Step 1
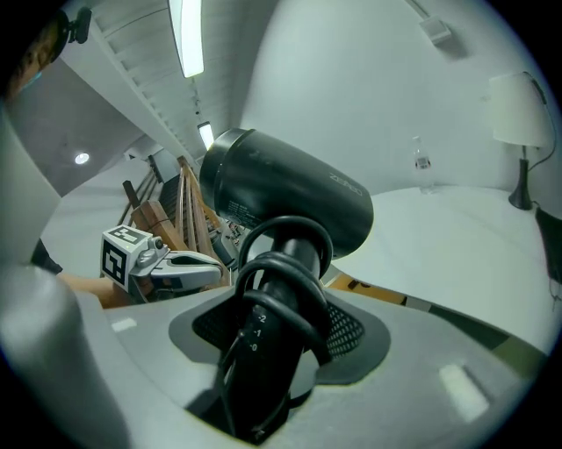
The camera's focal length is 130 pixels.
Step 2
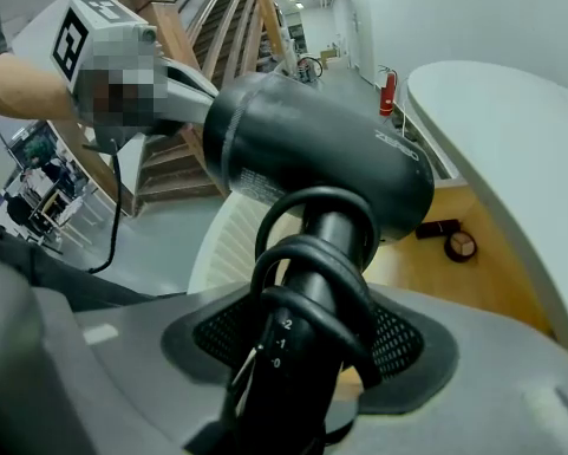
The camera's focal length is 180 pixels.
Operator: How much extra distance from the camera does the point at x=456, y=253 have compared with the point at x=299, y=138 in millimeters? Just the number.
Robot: 127
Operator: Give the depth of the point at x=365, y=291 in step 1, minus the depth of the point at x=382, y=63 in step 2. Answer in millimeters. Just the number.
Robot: -840
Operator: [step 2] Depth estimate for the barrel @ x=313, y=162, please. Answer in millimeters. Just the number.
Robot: 78
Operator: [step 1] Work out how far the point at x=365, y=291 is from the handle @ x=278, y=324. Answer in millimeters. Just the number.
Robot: 560
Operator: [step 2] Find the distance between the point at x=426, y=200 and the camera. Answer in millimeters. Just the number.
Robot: 81
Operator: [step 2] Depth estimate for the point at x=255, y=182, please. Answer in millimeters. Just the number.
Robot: 85
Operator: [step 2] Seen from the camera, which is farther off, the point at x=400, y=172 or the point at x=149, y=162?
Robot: point at x=149, y=162
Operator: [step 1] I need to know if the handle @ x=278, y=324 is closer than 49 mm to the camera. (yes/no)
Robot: No.
